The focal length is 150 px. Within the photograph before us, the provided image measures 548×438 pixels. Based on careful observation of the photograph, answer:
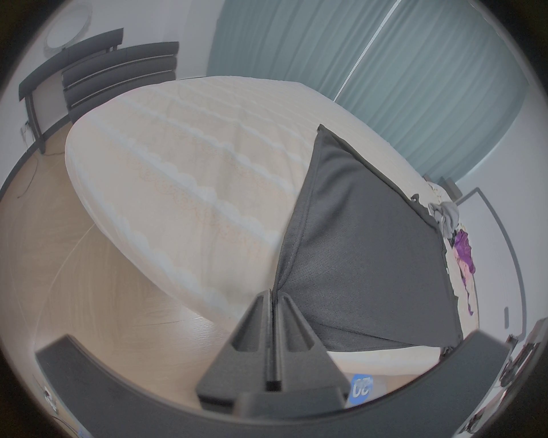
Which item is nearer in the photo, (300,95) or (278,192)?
(278,192)

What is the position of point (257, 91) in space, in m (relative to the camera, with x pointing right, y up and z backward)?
(-0.053, 0.415, -0.388)

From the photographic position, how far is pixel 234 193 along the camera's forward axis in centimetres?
15.6

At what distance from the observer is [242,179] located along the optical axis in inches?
6.69

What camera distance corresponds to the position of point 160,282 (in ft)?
0.385

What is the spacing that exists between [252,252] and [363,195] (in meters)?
0.207

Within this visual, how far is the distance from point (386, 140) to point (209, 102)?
1692 mm

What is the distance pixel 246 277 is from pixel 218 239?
0.138 feet

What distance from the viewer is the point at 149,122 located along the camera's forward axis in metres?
0.164

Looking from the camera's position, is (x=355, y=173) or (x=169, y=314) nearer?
(x=355, y=173)

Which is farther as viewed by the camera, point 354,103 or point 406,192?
point 354,103

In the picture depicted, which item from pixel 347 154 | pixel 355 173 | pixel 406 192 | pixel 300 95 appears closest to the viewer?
pixel 355 173

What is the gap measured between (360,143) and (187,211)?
0.591 metres

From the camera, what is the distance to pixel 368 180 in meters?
0.266

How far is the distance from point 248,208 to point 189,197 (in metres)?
0.062

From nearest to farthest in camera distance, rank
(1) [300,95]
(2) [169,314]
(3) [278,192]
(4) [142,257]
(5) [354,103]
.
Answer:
(4) [142,257] < (3) [278,192] < (2) [169,314] < (1) [300,95] < (5) [354,103]

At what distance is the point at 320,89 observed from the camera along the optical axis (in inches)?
43.98

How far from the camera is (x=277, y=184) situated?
7.37 inches

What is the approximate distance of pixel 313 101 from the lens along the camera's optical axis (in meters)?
0.603

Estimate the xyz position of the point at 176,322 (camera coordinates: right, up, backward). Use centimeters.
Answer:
(-30.9, -33.1, -36.1)

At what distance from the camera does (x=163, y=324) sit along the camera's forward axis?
339 millimetres

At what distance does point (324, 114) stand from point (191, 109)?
1.697 feet

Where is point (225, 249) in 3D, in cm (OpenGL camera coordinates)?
(-4.2, -2.6, -12.6)
